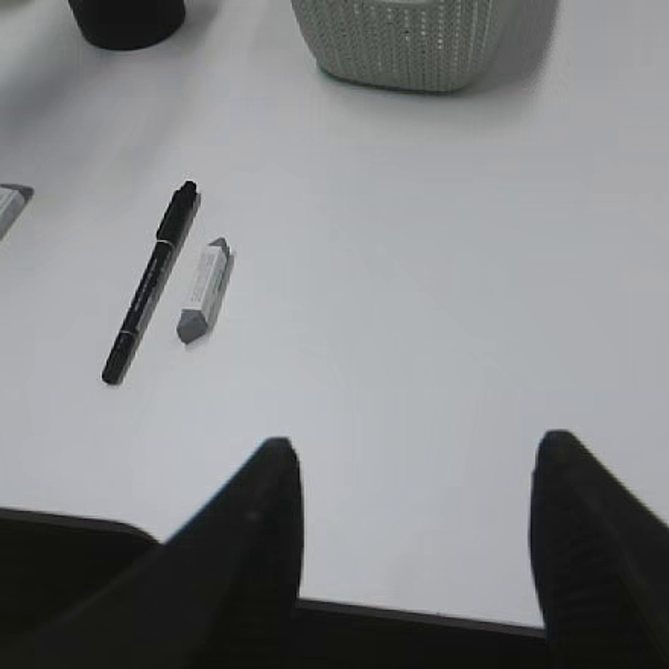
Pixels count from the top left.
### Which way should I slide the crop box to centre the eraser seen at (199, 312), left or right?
Left

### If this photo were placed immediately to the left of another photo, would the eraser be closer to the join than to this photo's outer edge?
No

